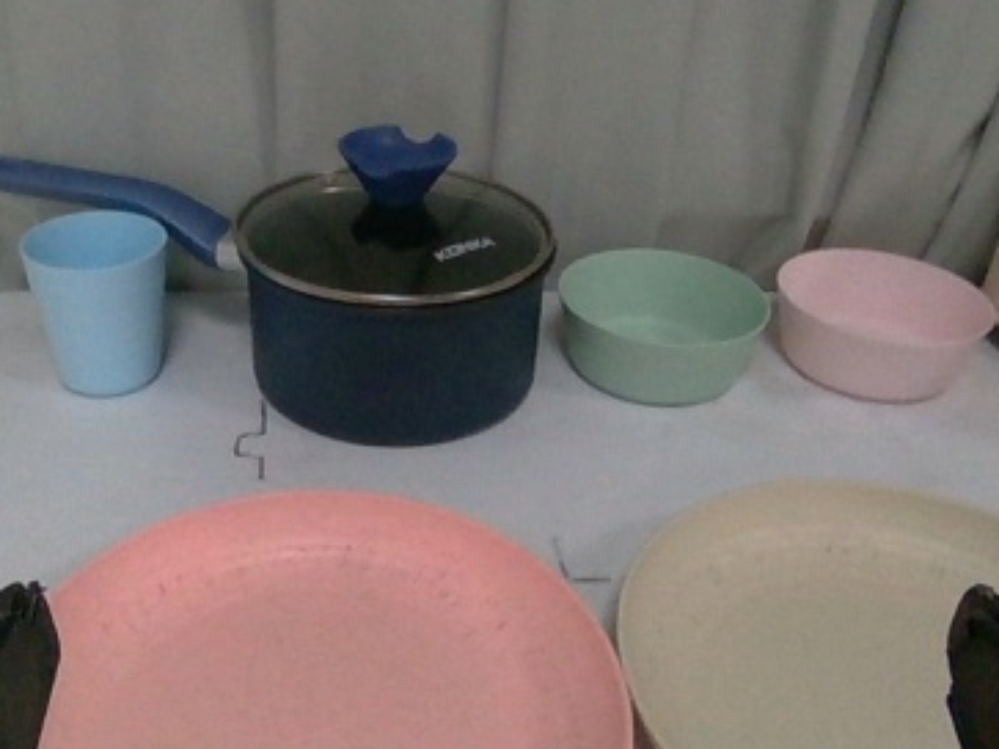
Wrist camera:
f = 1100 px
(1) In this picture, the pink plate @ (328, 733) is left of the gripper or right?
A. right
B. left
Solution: B.
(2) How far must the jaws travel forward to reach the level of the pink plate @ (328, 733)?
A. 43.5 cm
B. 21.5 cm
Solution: B.
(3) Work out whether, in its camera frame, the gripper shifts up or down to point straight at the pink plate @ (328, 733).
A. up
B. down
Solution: B.
